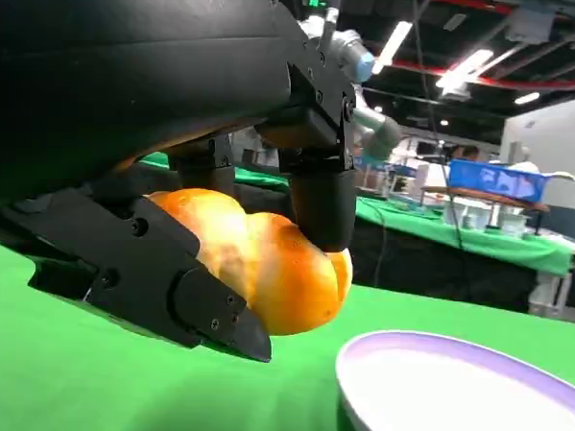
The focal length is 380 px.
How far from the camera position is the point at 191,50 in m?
0.067

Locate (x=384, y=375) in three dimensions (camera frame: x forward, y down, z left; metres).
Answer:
(0.272, 0.116, -0.070)

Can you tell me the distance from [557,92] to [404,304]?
656.6 centimetres

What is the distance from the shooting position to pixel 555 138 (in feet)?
4.103

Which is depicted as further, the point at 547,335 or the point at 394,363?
the point at 547,335

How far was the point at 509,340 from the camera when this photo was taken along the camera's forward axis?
1.388 ft

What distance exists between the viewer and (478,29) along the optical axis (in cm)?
489.1

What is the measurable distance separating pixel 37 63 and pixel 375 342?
285mm

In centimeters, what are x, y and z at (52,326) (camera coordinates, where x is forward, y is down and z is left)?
(27.9, 8.2, 17.1)

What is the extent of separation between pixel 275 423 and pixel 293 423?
0.033 feet

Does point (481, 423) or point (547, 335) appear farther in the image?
point (547, 335)

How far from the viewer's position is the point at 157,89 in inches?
2.48

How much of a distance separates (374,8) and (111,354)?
5665mm

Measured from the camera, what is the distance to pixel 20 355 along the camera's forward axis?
23.7 cm

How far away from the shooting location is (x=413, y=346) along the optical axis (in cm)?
30.9

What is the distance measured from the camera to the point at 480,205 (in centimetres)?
92.6
